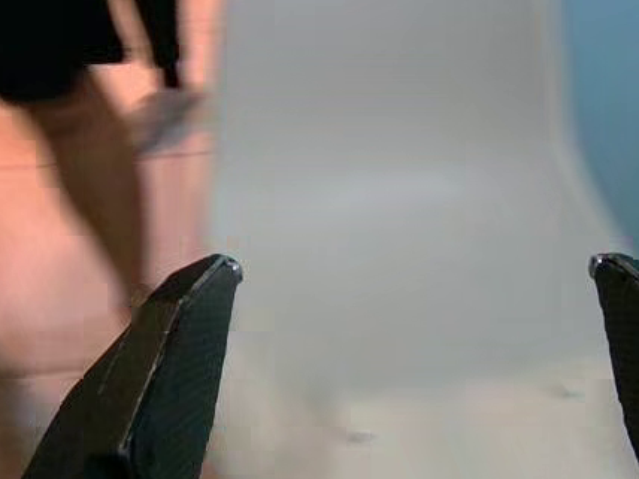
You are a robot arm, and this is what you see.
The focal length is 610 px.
**The spot at pixel x=217, y=149 — depth?
1) 48.7 inches
2) 22.7 inches**
2) 22.7 inches

**Check whether the distance from the camera to the spot at pixel x=332, y=420 is below 9 inches.
1) Yes
2) No**
2) No

**What is the depth value of the spot at pixel x=109, y=126?
1) 61.4 inches
2) 33.4 inches**
2) 33.4 inches

**The spot at pixel x=218, y=208 farther than the spot at pixel x=305, y=414 by?
1) 9.6 inches
2) 3.5 inches
3) 5.8 inches**
2) 3.5 inches

**Range to the spot at pixel x=169, y=426?
1) 3.2 inches
2) 4.7 inches**
1) 3.2 inches

**Between the spot at pixel x=305, y=414 and the spot at pixel x=109, y=126, what's the distance?
1) 21.2 inches
2) 45.3 inches**
1) 21.2 inches

**depth from camera for the spot at pixel x=90, y=215
1) 67.2 inches
2) 35.8 inches**
2) 35.8 inches

